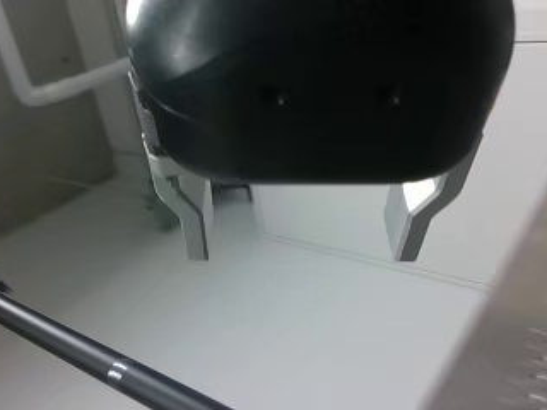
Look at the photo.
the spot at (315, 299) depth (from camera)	5.1 ft.
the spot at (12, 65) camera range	6.2 ft.
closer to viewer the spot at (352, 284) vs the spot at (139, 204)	The spot at (352, 284).
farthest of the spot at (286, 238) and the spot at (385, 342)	The spot at (286, 238).
